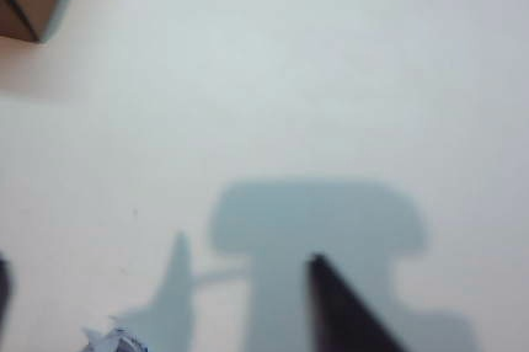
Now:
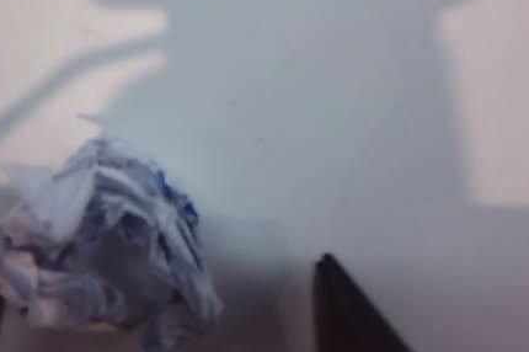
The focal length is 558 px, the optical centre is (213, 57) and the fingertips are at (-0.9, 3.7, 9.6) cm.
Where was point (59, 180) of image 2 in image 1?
[103, 340]
